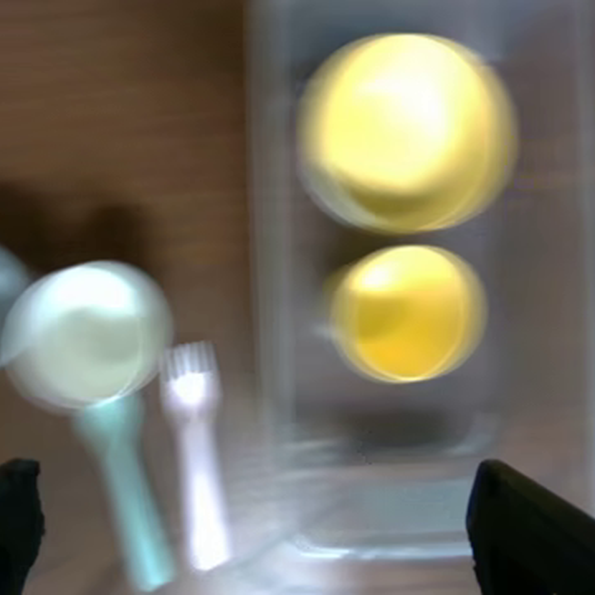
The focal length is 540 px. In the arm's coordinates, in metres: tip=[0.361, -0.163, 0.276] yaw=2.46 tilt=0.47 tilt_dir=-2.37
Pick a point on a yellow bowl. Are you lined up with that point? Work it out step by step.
Yellow bowl: pixel (405, 123)
Spot straight below the gripper: (221, 350)
Error right in the picture ≈ 0.117 m
Error up in the picture ≈ 0.150 m
Picture right, in the arm's axes = (cos(yaw), sin(yaw)) = (cos(2.46), sin(2.46)) = (-0.777, 0.630)
Picture up, in the arm's axes = (-sin(yaw), cos(yaw)) = (-0.630, -0.777)
Move = error right × picture right + error up × picture up = 0.117 × (-0.777, 0.630) + 0.150 × (-0.630, -0.777) = (-0.185, -0.043) m
New position = tip + move = (0.361, -0.163) + (-0.185, -0.043) = (0.176, -0.206) m
Length of the move = √((-0.185)² + (-0.043)²) = 0.190 m
Lined up (within 0.02 m)? 0.190 ≥ 0.02, so no
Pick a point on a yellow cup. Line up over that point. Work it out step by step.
Yellow cup: pixel (405, 295)
Spot straight below the gripper: (221, 350)
Error right in the picture ≈ 0.112 m
Error up in the picture ≈ 0.040 m
Picture right, in the arm's axes = (cos(yaw), sin(yaw)) = (cos(2.46), sin(2.46)) = (-0.777, 0.630)
Picture up, in the arm's axes = (-sin(yaw), cos(yaw)) = (-0.630, -0.777)
Move = error right × picture right + error up × picture up = 0.112 × (-0.777, 0.630) + 0.040 × (-0.630, -0.777) = (-0.112, 0.039) m
New position = tip + move = (0.361, -0.163) + (-0.112, 0.039) = (0.249, -0.124) m
Length of the move = √((-0.112)² + 0.039²) = 0.119 m
Lined up already (within 0.02 m)? 0.119 ≥ 0.02, so no
